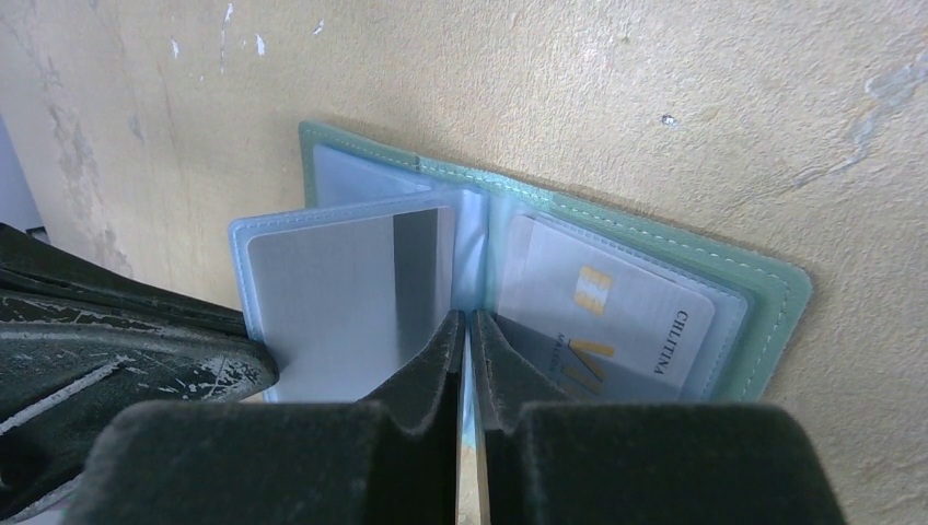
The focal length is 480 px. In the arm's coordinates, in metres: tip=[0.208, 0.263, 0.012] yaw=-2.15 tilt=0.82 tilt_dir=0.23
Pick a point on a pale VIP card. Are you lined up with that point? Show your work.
Pale VIP card: pixel (607, 323)
Spot straight below the gripper: (478, 312)
Error right in the picture ≈ 0.046 m
Error up in the picture ≈ 0.014 m, after correcting for the viewing angle (in raw pixels, the point is below the landing spot)
Picture right, in the arm's axes = (cos(yaw), sin(yaw)) = (cos(-2.15), sin(-2.15)) = (-0.547, -0.837)
Picture up, in the arm's axes = (-sin(yaw), cos(yaw)) = (0.837, -0.547)
Move = error right × picture right + error up × picture up = 0.046 × (-0.547, -0.837) + 0.014 × (0.837, -0.547) = (-0.013, -0.046) m
Target = tip + move = (0.208, 0.263) + (-0.013, -0.046) = (0.195, 0.217) m
Length of the move = √((-0.013)² + (-0.046)²) = 0.048 m
Lined up (within 0.02 m)? 0.048 ≥ 0.02, so no
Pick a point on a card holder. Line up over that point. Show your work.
Card holder: pixel (649, 312)
Spot straight below the gripper: (478, 312)
Error right in the picture ≈ 0.055 m
Error up in the picture ≈ 0.020 m
Picture right, in the arm's axes = (cos(yaw), sin(yaw)) = (cos(-2.15), sin(-2.15)) = (-0.547, -0.837)
Picture up, in the arm's axes = (-sin(yaw), cos(yaw)) = (0.837, -0.547)
Move = error right × picture right + error up × picture up = 0.055 × (-0.547, -0.837) + 0.020 × (0.837, -0.547) = (-0.013, -0.057) m
Target = tip + move = (0.208, 0.263) + (-0.013, -0.057) = (0.195, 0.206) m
Length of the move = √((-0.013)² + (-0.057)²) = 0.058 m
Lined up already (within 0.02 m)? 0.058 ≥ 0.02, so no
